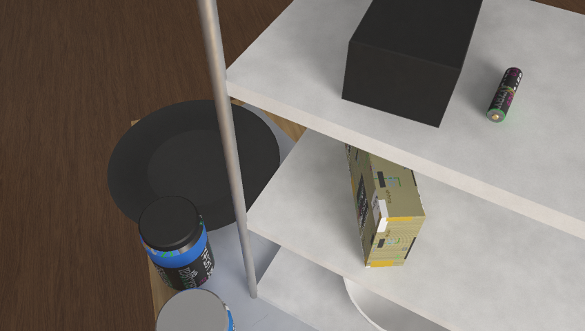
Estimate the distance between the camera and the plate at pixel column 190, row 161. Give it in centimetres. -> 71.6
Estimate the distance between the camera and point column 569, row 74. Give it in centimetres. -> 29.3
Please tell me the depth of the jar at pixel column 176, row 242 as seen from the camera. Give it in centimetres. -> 49.1
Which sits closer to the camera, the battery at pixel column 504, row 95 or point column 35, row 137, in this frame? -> battery at pixel column 504, row 95
